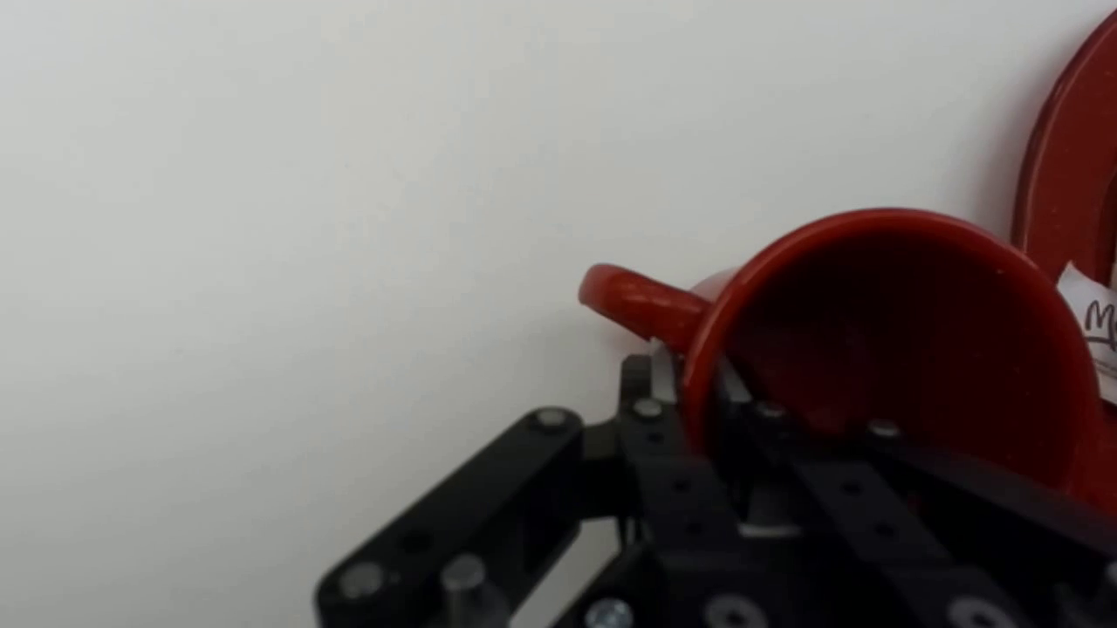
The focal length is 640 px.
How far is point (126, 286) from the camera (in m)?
0.218
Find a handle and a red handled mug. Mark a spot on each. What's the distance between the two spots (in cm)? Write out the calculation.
Handle: at (657, 310), depth ~ 16.6 cm
Red handled mug: at (890, 319), depth ~ 20.3 cm
Difference in the image plane ~ 7.9 cm
Depth difference = 20.3 - 16.6 = 3.7 cm
Total distance = sqrt(difference in the image plane**2 + depth difference**2) = sqrt(7.9**2 + 3.7**2) = 8.7 cm
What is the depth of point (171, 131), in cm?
22.3
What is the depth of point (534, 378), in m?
0.219
